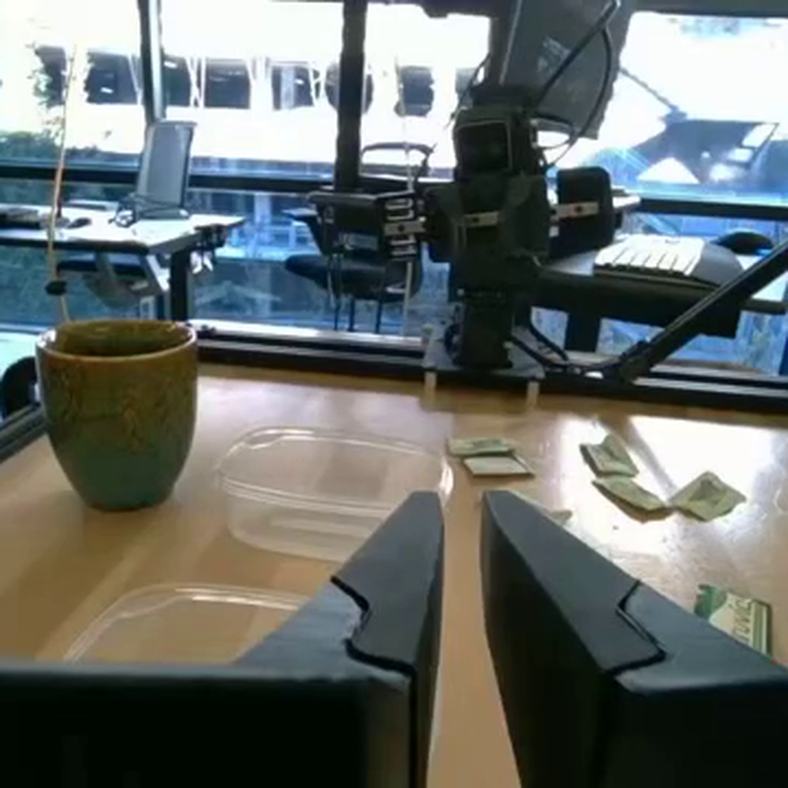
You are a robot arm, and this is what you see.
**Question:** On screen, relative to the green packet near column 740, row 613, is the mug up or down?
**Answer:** up

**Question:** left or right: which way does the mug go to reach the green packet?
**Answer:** right

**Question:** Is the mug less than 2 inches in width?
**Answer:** no

